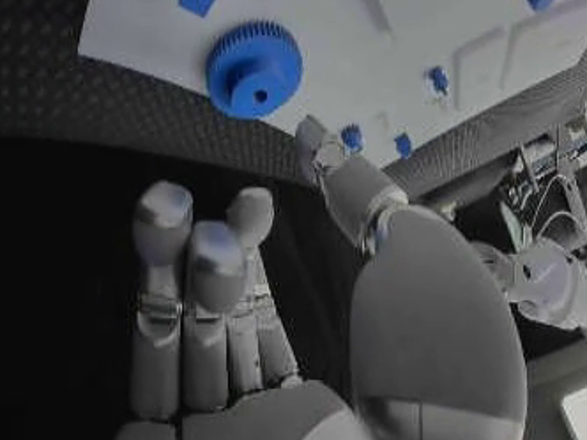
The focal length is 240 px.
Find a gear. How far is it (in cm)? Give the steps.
Location: (255, 68)
Edge pixels: (253, 23), (253, 119)
Span in the image = 119 - 23 = 96 px
Physical span ≈ 4.9 cm
Depth = focal length × physical span / span in the image = 240 × 4.9 / 96 = 12.2 cm
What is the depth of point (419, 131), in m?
0.292
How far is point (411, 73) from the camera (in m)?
0.178
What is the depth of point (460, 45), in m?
0.149
